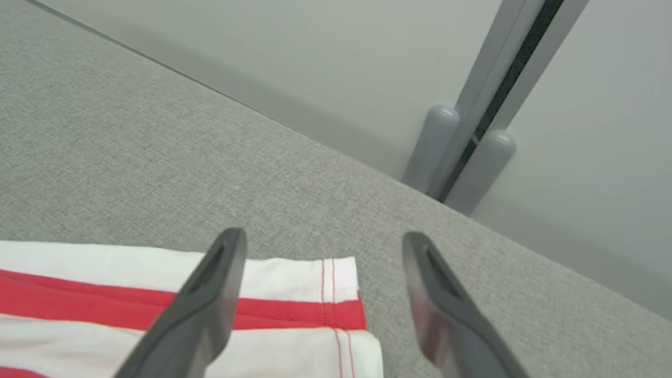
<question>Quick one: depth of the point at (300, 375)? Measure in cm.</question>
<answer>16.4 cm</answer>
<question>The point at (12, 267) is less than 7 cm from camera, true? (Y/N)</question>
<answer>N</answer>
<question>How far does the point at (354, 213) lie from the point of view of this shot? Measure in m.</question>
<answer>0.232 m</answer>
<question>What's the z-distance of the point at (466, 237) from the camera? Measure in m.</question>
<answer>0.239 m</answer>
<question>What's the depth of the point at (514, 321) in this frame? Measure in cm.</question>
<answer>20.0 cm</answer>
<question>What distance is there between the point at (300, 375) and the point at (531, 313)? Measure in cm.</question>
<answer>12.6 cm</answer>
